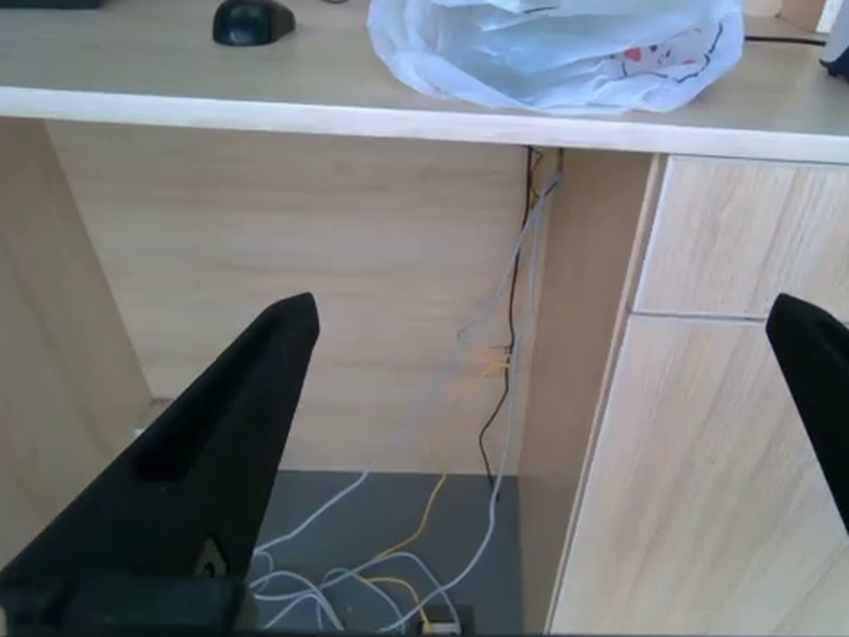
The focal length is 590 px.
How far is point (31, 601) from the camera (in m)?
0.063
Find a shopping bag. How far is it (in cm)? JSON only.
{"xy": [548, 53], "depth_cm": 32.6}
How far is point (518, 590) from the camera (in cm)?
105.3
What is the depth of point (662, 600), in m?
0.694
